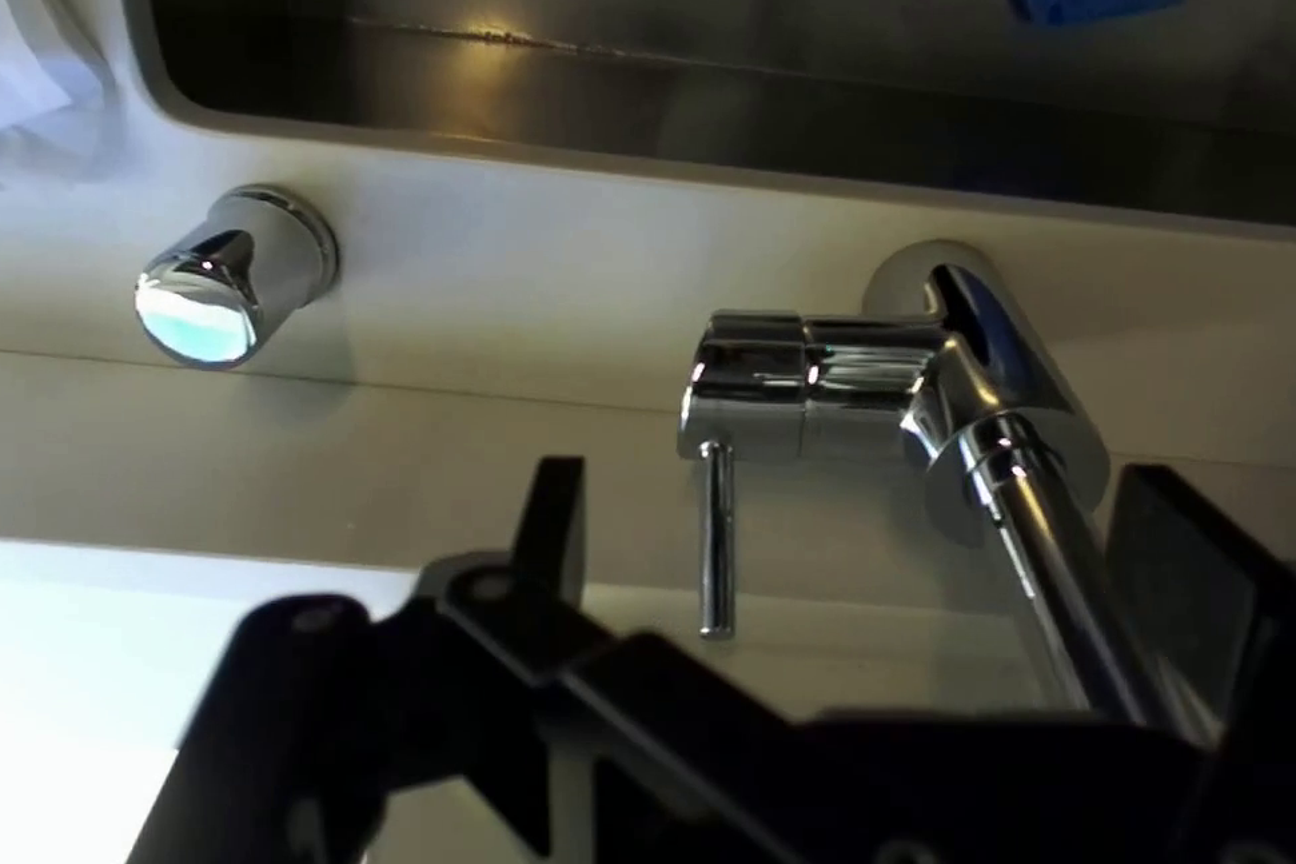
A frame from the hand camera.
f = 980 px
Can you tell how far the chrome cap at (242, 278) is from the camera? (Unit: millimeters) approx. 307 millimeters
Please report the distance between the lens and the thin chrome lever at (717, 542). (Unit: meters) approx. 0.284 meters
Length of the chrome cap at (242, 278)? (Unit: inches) approx. 2.8 inches
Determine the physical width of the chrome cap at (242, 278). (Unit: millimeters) approx. 41 millimeters
